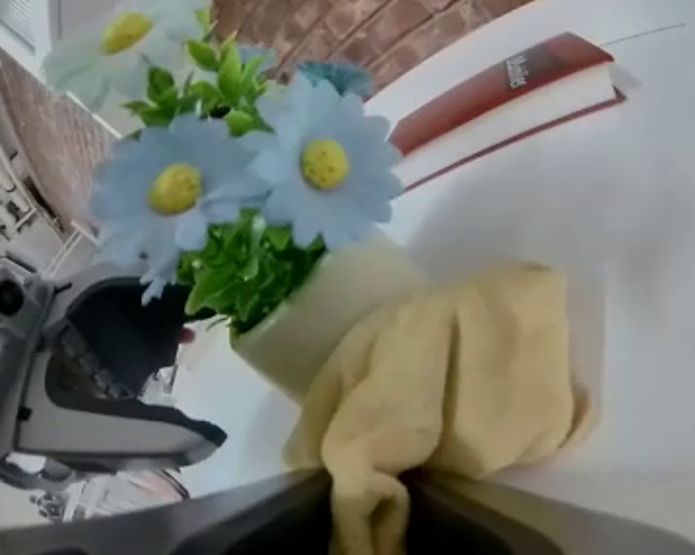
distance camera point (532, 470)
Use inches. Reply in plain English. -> The distance between the lens and point (532, 470) is 3.5 inches.
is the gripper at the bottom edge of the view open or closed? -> it's closed on the yellow cloth.
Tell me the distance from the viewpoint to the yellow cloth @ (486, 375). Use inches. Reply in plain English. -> The z-distance from the camera to the yellow cloth @ (486, 375) is 3.8 inches.
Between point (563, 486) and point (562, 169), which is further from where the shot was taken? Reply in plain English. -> Comparing point (563, 486) and point (562, 169), the more distant object is point (562, 169).
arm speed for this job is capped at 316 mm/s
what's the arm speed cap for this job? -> the arm speed is capped at 316 mm/s.
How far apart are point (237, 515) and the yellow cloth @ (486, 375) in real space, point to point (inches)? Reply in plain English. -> A string stretched from point (237, 515) to the yellow cloth @ (486, 375) would measure 3.6 inches.
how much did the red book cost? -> can't tell from the photo
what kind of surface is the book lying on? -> it's lying on a smooth white surface, like a tabletop.
